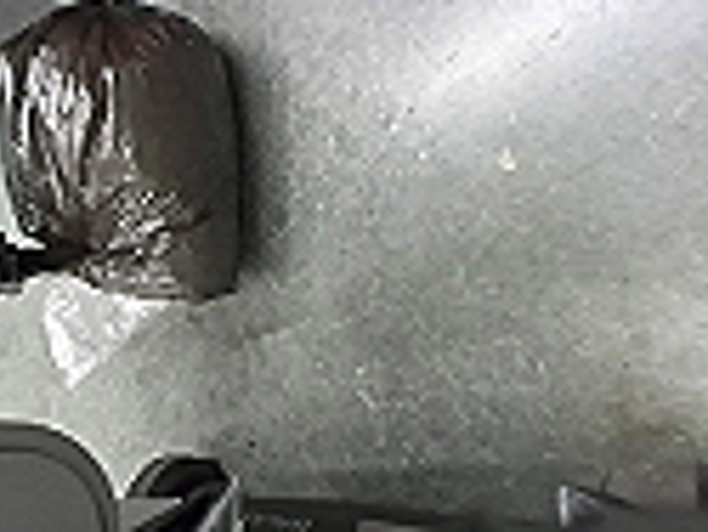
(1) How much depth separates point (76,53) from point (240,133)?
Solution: 0.158 m
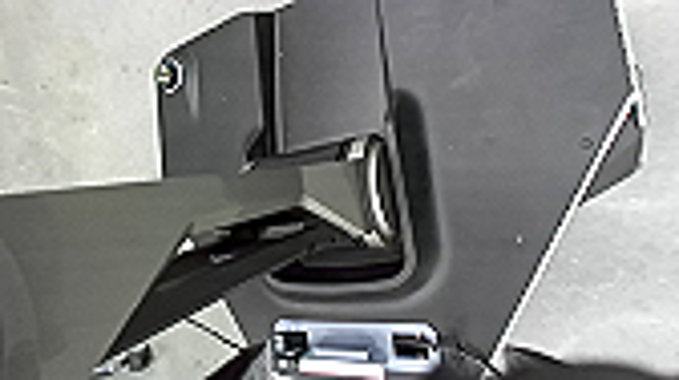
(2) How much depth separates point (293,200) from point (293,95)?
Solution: 0.257 m
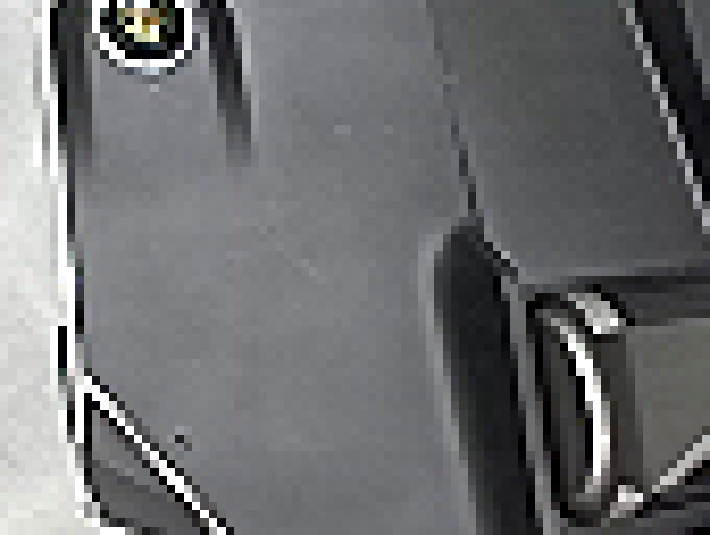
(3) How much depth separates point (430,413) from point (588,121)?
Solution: 0.127 m
